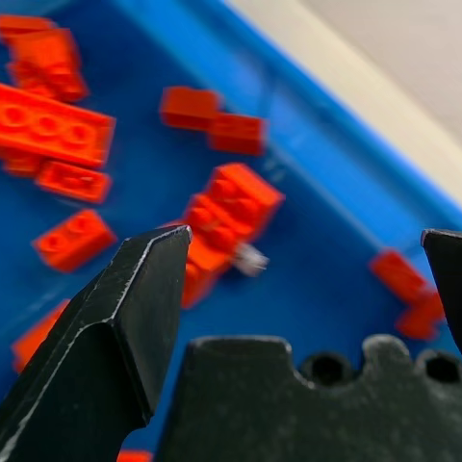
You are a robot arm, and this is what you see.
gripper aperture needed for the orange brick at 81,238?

2.2 cm

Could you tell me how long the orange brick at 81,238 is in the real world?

3.1 cm

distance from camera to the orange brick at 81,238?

18.0 cm

